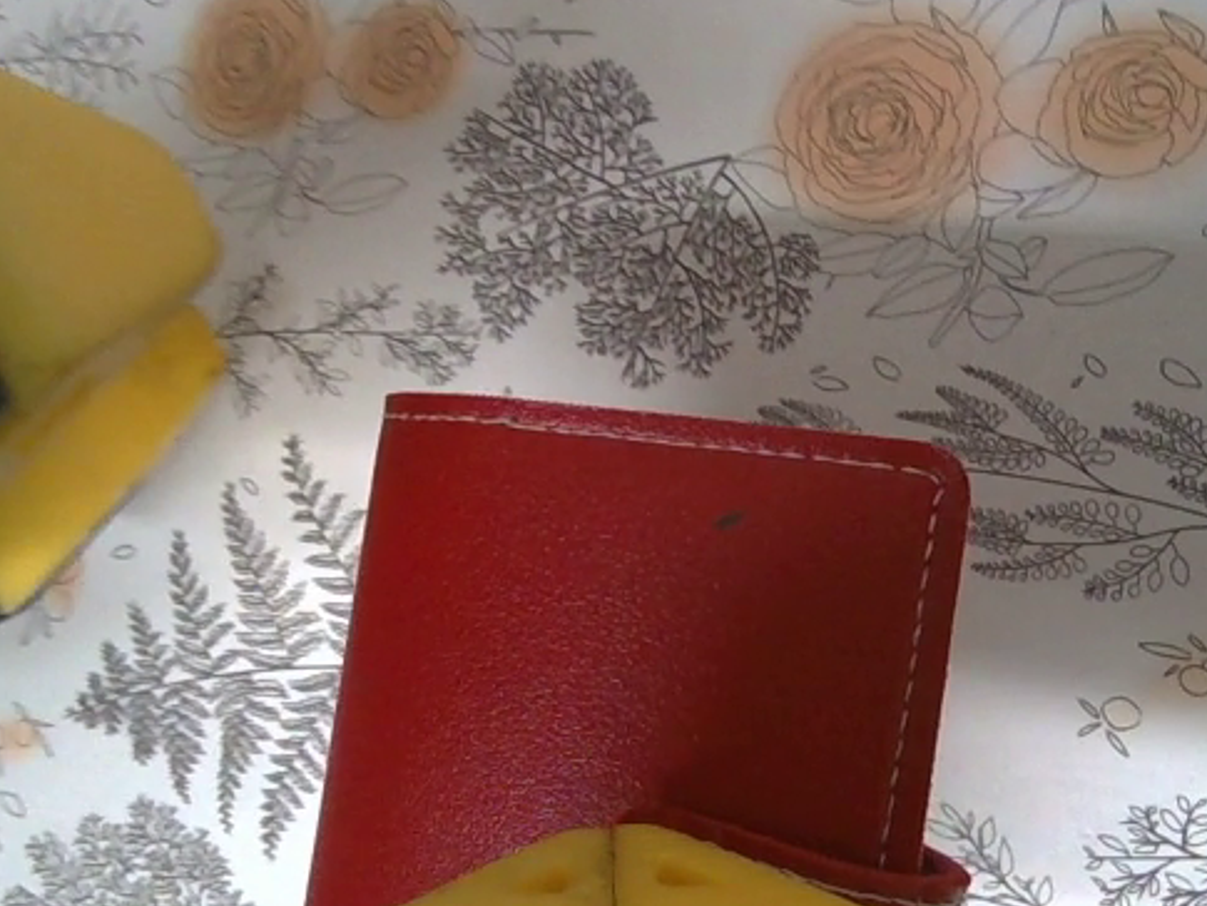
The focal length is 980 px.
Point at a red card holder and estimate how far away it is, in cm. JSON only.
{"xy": [628, 616], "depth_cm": 10.7}
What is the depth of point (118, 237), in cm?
8.4
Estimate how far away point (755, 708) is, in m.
0.100
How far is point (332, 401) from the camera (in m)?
0.215
